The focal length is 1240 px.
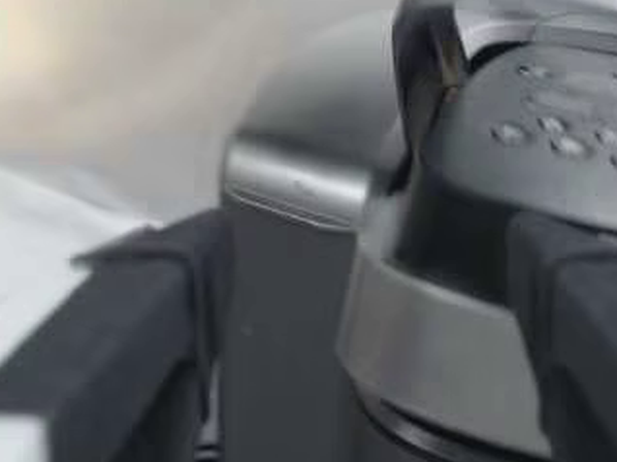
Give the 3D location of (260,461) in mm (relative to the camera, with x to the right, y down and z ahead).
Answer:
(-16, 80, 431)

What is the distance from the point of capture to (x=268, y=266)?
1.307ft

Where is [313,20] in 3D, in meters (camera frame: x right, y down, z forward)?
(0.004, -0.151, 0.889)

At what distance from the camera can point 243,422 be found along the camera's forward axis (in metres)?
0.427

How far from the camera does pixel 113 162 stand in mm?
1002

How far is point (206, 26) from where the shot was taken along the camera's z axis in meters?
0.931

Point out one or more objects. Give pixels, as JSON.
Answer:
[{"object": "machine", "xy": [573, 249]}]

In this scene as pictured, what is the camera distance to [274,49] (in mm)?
911

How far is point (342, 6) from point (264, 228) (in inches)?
20.03

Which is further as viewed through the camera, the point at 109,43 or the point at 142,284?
the point at 109,43

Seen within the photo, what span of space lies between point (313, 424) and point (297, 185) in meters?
0.083

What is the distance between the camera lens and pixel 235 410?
0.427 meters

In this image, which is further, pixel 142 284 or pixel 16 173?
pixel 16 173

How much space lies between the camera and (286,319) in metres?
0.403

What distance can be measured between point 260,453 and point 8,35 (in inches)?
26.02

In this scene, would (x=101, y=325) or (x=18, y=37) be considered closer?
(x=101, y=325)

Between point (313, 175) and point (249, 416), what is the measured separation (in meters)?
0.092

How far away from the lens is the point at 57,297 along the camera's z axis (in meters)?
0.093
